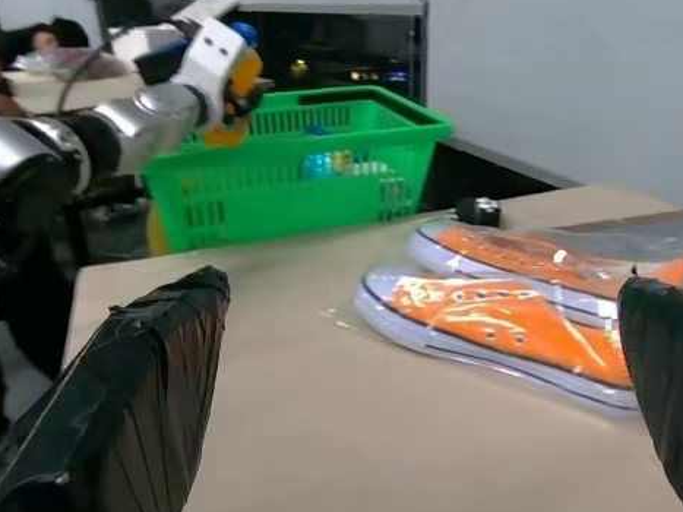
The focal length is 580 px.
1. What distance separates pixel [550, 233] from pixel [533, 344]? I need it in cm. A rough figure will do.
Somewhere around 16 centimeters.
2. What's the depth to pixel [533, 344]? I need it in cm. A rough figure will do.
Maybe 42 centimeters.
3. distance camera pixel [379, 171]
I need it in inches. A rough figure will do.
It's about 29 inches away.
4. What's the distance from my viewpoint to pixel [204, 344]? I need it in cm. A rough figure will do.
Depth: 9 centimeters.
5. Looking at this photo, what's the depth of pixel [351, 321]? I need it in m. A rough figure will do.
The depth is 0.54 meters.
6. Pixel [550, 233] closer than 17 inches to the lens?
nope
